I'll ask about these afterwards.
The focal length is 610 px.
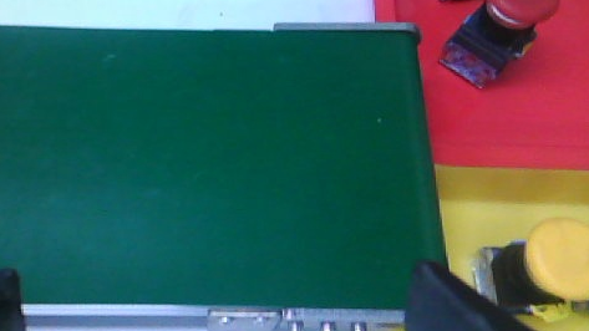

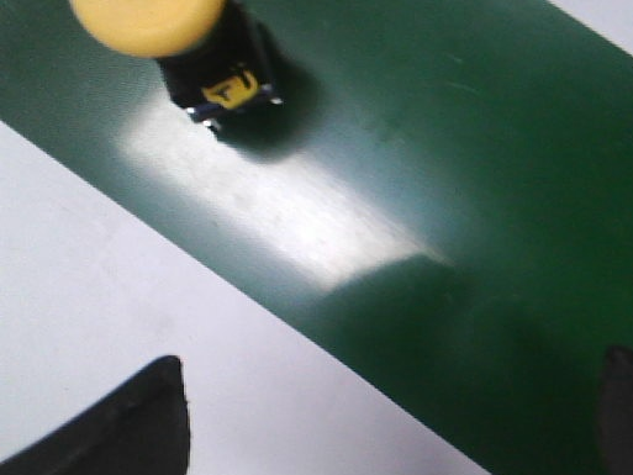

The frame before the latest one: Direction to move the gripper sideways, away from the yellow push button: left.
